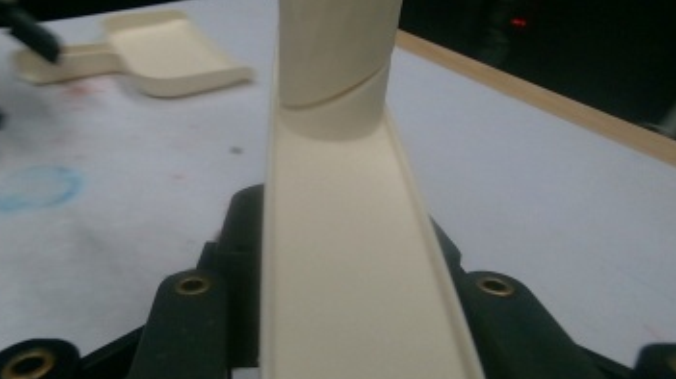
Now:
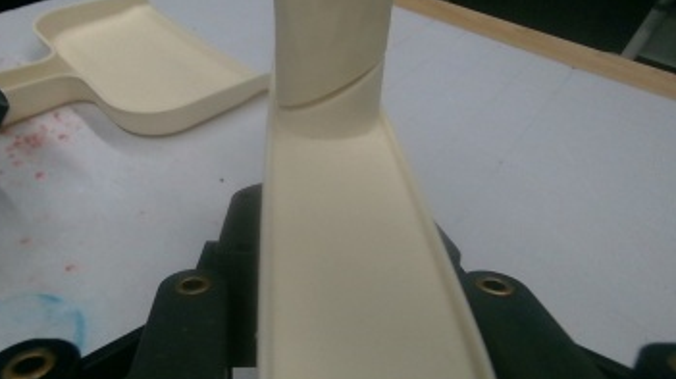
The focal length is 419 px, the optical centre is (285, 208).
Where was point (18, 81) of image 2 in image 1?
[77, 51]
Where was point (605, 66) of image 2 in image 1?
[548, 101]
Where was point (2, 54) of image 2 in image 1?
[75, 40]
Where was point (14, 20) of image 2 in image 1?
[89, 21]
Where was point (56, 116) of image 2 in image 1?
[99, 79]
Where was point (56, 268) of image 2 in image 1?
[72, 156]
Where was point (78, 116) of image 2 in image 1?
[113, 81]
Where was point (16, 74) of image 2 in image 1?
[78, 47]
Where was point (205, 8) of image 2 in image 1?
[228, 26]
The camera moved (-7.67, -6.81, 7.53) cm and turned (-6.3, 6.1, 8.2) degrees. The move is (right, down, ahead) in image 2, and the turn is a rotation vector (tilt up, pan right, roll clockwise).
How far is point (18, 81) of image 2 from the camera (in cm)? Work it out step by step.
Same point in image 1: (77, 51)
Lens distortion: small
Without the rotation = (77, 51) rotated by (6.3, -6.1, -8.2) degrees = (-20, 22)
Parallax in y = 22 - 81 = -59 px
Pixels from centre = 22 - 208 = -186 px
Depth = (focal length · move down - pixels from centre · move ahead) / parallax = (419 · (-6.81) - (-186) · 7.53) / (-59) = (-2853.39 - (-1400.58)) / (-59) = -1452.81 / (-59) = 24.6 cm
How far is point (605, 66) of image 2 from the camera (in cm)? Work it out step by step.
Same point in image 1: (548, 101)
Lens distortion: small
Without the rotation = (548, 101) rotated by (6.3, -6.1, -8.2) degrees = (478, 25)
Parallax in x = 478 - 605 = -127 px
Pixels from centre = 478 - 285 = 193 px
Depth = (focal length · move right - pixels from centre · move ahead) / parallax = (419 · (-7.67) - 193 · 7.53) / (-127) = (-3213.73 - 1453.29) / (-127) = -4667.02 / (-127) = 36.7 cm
